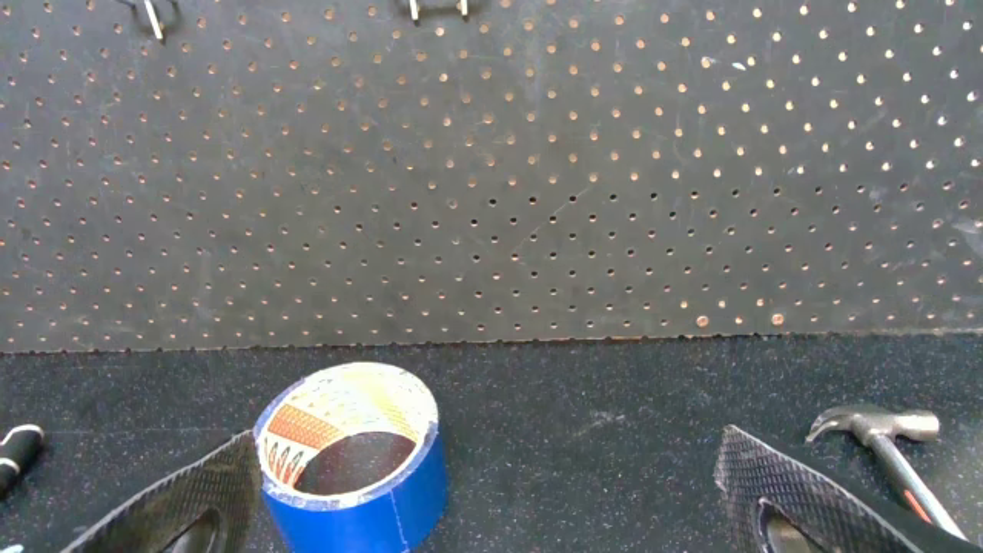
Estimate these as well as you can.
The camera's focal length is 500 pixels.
Suppose the tape roll located at (x=318, y=452) stays put and the gripper edges left from the camera's view. Does the gap between them shrink?
yes

Suppose the frame were flipped horizontally; would the tape roll located at (x=318, y=452) then be leftward of the hammer located at (x=876, y=424)?
no

To move the hammer located at (x=876, y=424) farther from the frame's centre, would a right or left pan of the camera help?
left

